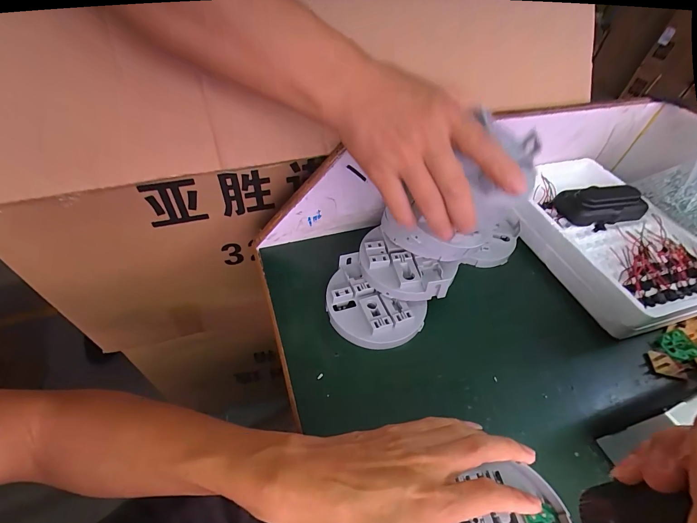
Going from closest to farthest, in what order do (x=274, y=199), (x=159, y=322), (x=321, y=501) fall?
(x=321, y=501) < (x=274, y=199) < (x=159, y=322)

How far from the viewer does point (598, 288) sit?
334mm

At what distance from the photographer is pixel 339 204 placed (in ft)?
1.237

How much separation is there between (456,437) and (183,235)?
1.267ft

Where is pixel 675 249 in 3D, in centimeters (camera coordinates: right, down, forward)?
(36.8, -1.4, 36.0)

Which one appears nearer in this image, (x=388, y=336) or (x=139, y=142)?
(x=388, y=336)

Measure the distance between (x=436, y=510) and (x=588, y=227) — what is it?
36.1cm

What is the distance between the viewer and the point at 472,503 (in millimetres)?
200

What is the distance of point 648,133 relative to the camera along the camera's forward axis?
0.473 m

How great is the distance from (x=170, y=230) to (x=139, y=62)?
0.653 feet

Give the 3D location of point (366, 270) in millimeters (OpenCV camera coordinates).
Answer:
(19, 9, 326)

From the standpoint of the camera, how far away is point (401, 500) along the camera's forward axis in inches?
7.65

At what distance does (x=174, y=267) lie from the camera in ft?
1.485

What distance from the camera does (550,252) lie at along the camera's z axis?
1.224ft

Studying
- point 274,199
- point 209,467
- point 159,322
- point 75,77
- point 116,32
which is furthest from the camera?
point 159,322

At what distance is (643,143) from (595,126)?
0.124 m

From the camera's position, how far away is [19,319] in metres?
0.949

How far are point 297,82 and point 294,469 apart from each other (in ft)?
0.889

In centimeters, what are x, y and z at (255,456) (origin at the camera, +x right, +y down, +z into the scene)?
(-6.3, 13.2, 21.7)

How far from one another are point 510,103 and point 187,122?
0.381 meters

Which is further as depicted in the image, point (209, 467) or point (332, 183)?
point (332, 183)

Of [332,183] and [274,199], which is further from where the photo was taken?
[274,199]

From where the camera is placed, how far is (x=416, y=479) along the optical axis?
0.666 ft
